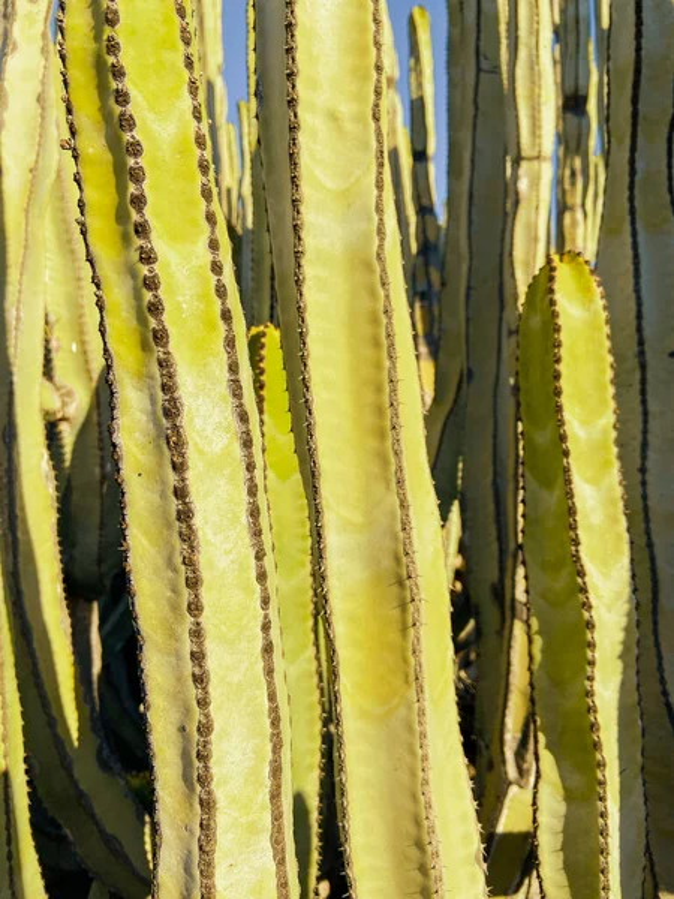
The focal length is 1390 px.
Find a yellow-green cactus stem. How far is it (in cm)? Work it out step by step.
Pixel: (294, 591)
Opposite edges: (267, 325), (312, 892)
Apparent size = sqrt((312 - 267)^2 + (892 - 325)^2) = 569 px
True size: about 46.0 cm
Depth = focal length * true size / apparent size = 1390 * 46.0 / 569 = 112.4 cm
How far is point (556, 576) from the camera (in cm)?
102.3
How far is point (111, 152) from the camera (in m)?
0.81
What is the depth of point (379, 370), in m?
0.88
